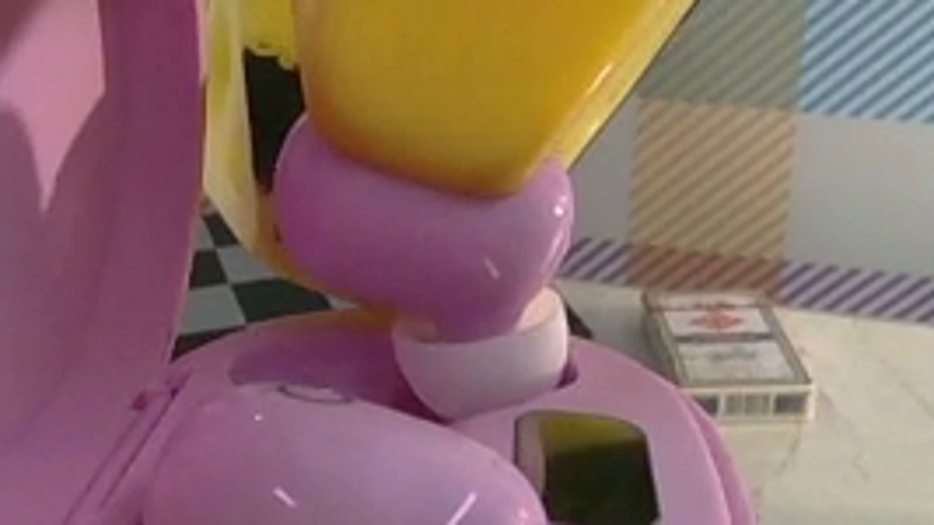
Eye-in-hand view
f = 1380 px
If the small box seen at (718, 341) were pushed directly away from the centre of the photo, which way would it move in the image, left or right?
right
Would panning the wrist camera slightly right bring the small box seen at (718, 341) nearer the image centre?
yes
